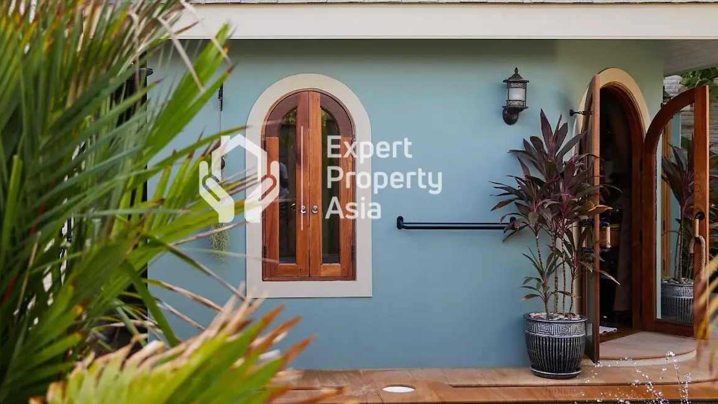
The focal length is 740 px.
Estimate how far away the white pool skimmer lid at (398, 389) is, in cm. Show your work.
Edges: (382, 389), (414, 389)
Actual size ≈ 23.4 cm
Size in pixels = 414 - 382 = 32 px
Distance = focal length * actual size / size in pixels = 740 * 23.4 / 32 = 541.1 cm
